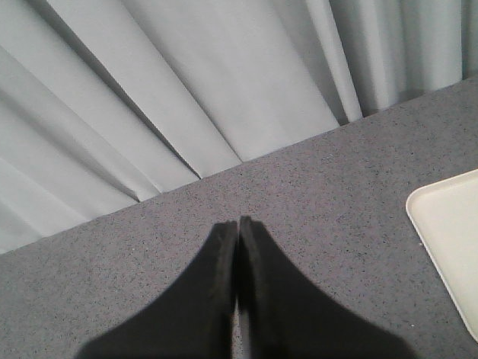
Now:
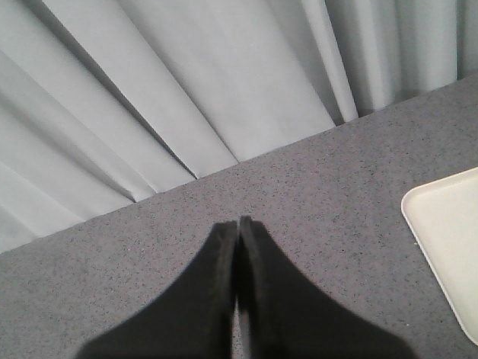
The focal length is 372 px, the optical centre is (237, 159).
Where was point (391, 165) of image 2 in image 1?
[396, 164]
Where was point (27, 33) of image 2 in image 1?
[32, 33]
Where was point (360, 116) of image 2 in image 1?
[364, 116]
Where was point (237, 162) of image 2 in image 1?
[240, 162]
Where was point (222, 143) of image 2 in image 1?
[226, 143]
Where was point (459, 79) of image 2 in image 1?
[464, 79]
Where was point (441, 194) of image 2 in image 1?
[447, 194]
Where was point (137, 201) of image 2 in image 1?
[141, 201]
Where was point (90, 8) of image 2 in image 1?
[95, 9]
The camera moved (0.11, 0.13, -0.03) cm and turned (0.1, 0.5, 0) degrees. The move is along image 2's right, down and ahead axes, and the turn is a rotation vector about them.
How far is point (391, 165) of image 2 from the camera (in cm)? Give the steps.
Match in image 1: (396, 164)
Lens distortion: small
Corrected for the turn = (396, 164) rotated by (-0.1, -0.5, 0) degrees = (392, 165)
Disparity in x = 392 − 391 = 1 px, too small to triangulate
Depth ≈ 57.6 cm
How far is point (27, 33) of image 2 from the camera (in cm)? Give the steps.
Match in image 1: (32, 33)
Lens distortion: small
Corrected for the turn = (32, 33) rotated by (-0.1, -0.5, 0) degrees = (28, 33)
Disparity in x = 28 − 27 = 1 px, too small to triangulate
Depth ≈ 49.1 cm
